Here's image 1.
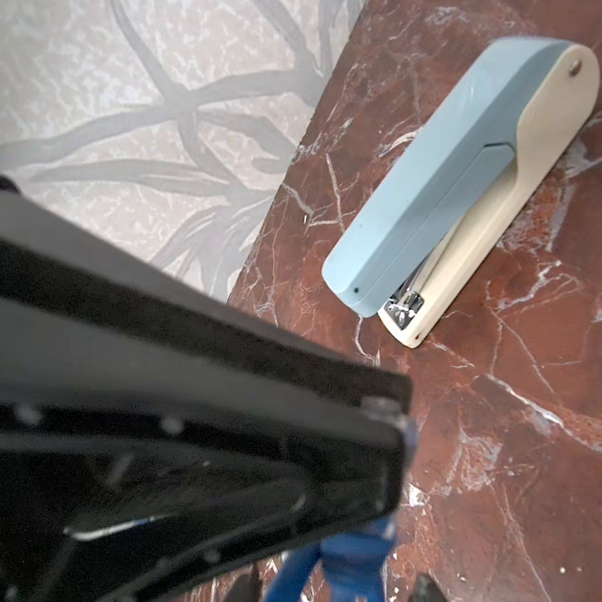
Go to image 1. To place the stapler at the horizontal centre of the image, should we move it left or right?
left
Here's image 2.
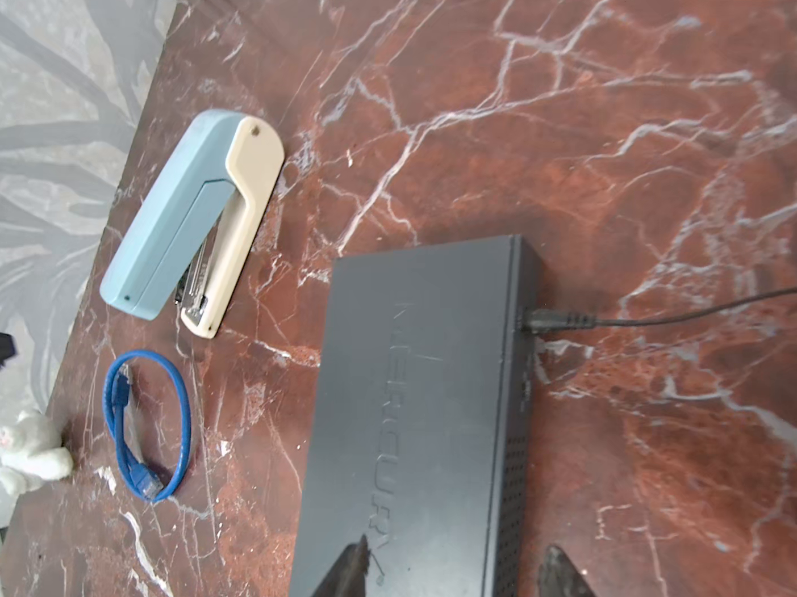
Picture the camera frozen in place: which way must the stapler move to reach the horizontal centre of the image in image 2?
right
